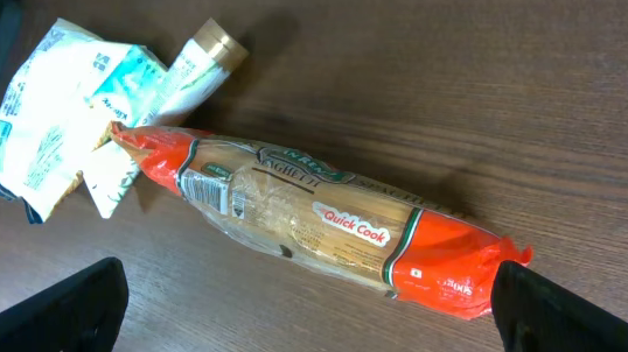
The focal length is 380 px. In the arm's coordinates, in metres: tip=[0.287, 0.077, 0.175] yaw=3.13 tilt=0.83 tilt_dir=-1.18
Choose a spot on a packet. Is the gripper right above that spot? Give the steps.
Packet: pixel (305, 211)
Spot straight below the gripper: (401, 272)
Gap right in the picture ≈ -0.058 m
Gap up in the picture ≈ 0.036 m
Picture right, in the arm's axes = (cos(yaw), sin(yaw)) = (cos(3.13), sin(3.13)) = (-1.000, 0.012)
Picture up, in the arm's axes = (-sin(yaw), cos(yaw)) = (-0.012, -1.000)
Move = gap right · picture right + gap up · picture up = -0.058 · (-1.000, 0.012) + 0.036 · (-0.012, -1.000) = (0.058, -0.037) m
Goal = tip + move = (0.287, 0.077) + (0.058, -0.037) = (0.345, 0.040) m
Length of the move = √(0.058² + (-0.037)²) = 0.069 m
Lined up (within 0.02 m)? 0.069 ≥ 0.02, so no
